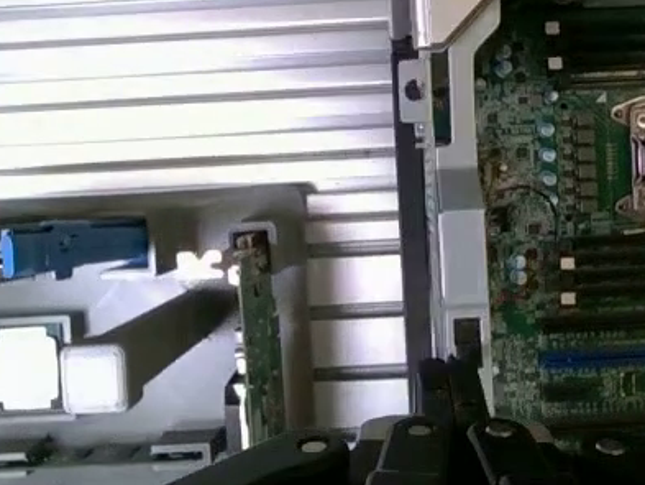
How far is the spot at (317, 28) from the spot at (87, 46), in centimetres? Approx. 14.7 centimetres
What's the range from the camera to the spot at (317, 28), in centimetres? Approx. 40.2 centimetres
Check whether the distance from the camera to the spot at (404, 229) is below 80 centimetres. Yep
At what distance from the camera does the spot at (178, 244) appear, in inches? Approx. 16.1 inches
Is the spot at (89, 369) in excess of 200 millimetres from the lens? Yep
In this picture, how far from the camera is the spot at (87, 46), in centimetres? Approx. 42.1 centimetres
